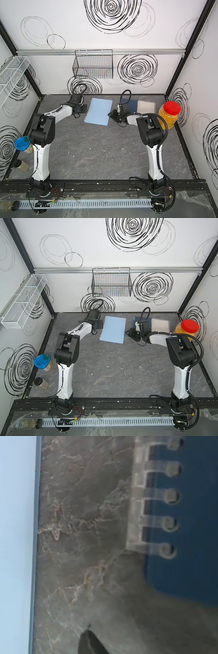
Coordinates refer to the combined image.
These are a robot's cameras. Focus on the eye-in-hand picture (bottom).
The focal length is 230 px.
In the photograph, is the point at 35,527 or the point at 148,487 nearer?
the point at 148,487

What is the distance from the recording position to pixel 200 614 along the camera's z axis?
107 mm

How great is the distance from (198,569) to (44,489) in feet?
0.266

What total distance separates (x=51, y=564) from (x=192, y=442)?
0.280 ft

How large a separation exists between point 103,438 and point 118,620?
0.081 meters

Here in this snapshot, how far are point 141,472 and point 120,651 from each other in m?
0.076

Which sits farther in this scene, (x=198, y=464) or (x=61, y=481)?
(x=61, y=481)

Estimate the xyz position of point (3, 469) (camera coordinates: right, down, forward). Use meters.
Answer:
(-0.069, -0.047, 0.140)

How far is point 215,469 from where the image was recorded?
0.098 metres

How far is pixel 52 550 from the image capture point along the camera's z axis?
0.131 meters

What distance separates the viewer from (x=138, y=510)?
0.110 meters

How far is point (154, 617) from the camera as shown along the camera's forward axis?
0.372ft

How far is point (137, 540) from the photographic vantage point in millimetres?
112

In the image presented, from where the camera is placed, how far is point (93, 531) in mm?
120

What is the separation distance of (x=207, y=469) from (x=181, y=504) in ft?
0.047

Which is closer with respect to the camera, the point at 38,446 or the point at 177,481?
the point at 177,481

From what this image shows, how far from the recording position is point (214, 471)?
0.099 meters

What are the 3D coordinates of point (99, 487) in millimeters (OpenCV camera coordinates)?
(-5, -27, 117)

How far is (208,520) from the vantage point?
0.101 meters

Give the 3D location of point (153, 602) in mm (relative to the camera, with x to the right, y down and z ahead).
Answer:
(16, 22, 113)

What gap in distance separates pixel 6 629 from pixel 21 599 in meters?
0.026
